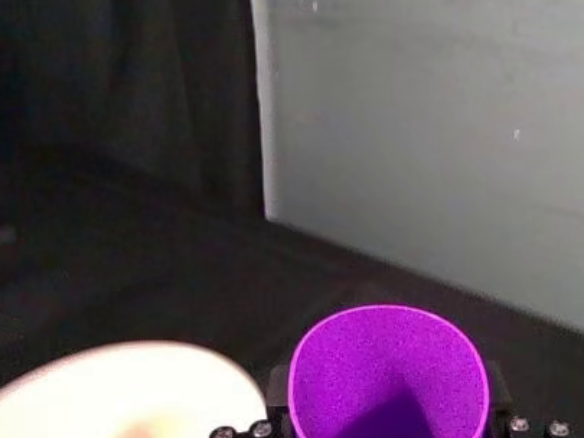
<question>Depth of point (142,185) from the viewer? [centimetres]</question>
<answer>Approximately 68.4cm</answer>
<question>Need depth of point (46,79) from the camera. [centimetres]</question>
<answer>Approximately 80.5cm</answer>
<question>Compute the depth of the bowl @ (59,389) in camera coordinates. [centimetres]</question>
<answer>Approximately 28.5cm</answer>
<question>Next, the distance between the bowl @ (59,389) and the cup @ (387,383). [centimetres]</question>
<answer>Approximately 18.1cm</answer>
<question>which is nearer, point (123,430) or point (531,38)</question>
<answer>Point (123,430)</answer>
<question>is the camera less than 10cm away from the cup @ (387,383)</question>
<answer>Nope</answer>
